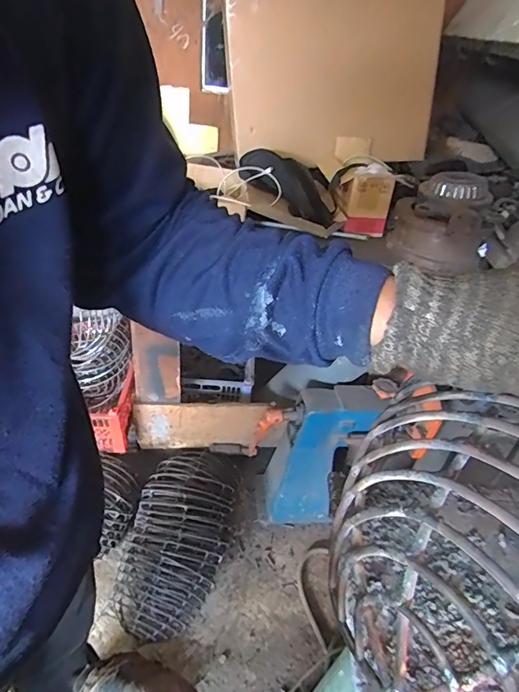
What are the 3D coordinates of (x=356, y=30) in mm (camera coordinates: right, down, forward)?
(282, -914, 1296)

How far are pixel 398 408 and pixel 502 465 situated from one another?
0.092 meters

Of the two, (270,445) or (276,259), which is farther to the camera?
(270,445)

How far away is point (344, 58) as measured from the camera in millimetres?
1362

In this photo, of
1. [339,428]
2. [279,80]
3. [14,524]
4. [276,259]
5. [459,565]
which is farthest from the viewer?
[279,80]

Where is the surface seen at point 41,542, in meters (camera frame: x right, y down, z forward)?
(-0.115, 0.104, 0.236)

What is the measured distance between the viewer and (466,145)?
5.203ft

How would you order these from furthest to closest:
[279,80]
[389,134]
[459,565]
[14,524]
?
1. [279,80]
2. [389,134]
3. [459,565]
4. [14,524]

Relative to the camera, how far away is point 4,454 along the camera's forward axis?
225 mm

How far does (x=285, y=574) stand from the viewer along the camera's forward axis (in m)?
1.201

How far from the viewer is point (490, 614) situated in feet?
0.976

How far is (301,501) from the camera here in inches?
51.08

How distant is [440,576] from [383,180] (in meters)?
0.952

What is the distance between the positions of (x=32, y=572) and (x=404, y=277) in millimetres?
253

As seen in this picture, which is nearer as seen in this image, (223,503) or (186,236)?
(186,236)

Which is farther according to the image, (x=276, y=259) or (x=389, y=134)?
(x=389, y=134)

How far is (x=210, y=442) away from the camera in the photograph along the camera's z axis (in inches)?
53.66

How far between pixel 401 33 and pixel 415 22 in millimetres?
56

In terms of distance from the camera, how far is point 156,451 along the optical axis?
137.7 cm

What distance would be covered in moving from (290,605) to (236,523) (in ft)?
0.856

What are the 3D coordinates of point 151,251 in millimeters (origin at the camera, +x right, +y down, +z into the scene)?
(-73, -64, 301)

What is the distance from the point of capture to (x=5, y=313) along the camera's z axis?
0.644 feet

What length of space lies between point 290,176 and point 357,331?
3.025ft
